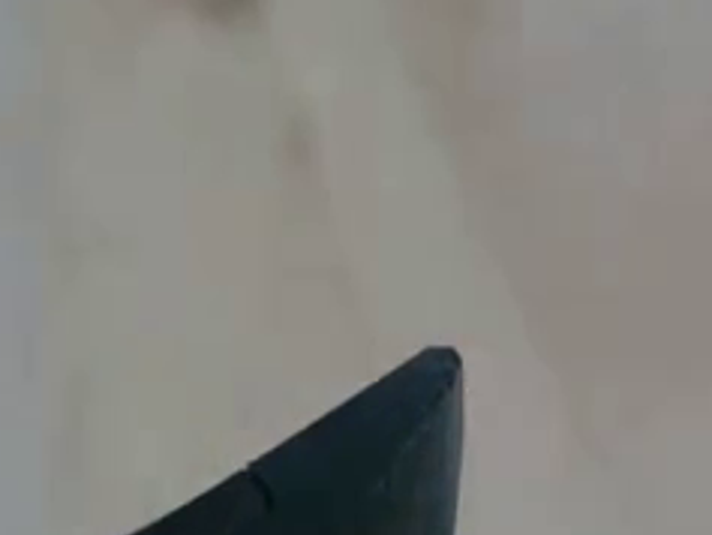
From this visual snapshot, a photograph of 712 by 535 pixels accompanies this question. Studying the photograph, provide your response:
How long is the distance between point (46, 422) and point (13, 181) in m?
0.108

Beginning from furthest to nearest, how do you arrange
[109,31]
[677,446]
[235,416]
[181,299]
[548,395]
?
[109,31] > [181,299] > [235,416] > [548,395] > [677,446]

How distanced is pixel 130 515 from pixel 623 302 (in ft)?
0.525

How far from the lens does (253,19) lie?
16.11 inches

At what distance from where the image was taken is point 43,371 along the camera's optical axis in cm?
34.6

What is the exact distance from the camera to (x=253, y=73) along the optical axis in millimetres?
392

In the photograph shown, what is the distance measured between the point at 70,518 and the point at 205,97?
16.3 cm

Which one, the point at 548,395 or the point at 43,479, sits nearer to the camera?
the point at 548,395

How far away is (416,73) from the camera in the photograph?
1.202 ft

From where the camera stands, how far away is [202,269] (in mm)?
348

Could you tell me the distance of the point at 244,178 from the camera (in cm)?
36.4

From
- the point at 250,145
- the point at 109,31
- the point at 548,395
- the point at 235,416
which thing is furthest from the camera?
the point at 109,31

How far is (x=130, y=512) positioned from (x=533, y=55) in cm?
20.5

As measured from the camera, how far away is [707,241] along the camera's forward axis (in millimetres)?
290

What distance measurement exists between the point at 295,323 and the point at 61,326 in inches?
3.29

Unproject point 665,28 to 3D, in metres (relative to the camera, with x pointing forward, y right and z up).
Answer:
(0.341, 0.114, 0.089)

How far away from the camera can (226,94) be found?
1.280 ft

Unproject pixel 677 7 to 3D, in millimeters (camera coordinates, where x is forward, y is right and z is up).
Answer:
(344, 120, 98)

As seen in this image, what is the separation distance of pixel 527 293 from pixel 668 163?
0.216ft

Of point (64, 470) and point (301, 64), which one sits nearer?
point (64, 470)

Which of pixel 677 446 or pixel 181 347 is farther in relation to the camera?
pixel 181 347

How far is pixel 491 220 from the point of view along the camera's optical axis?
321mm

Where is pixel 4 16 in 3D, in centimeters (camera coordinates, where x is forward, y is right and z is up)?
(45.7, -14.8, 10.9)
